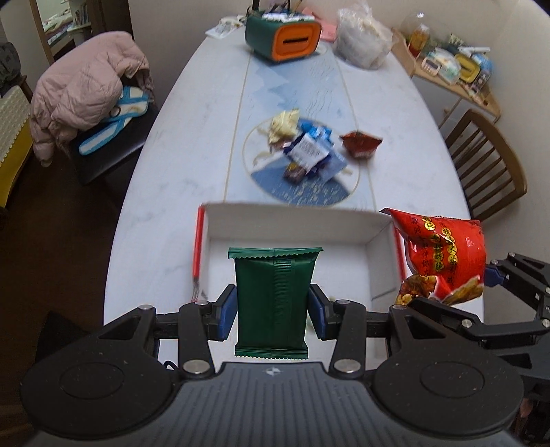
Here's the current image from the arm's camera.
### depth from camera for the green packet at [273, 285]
Approximately 13.2 centimeters

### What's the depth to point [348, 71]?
Approximately 71.6 centimeters

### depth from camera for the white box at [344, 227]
Approximately 39.3 centimeters

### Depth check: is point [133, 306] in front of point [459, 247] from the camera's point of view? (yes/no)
No

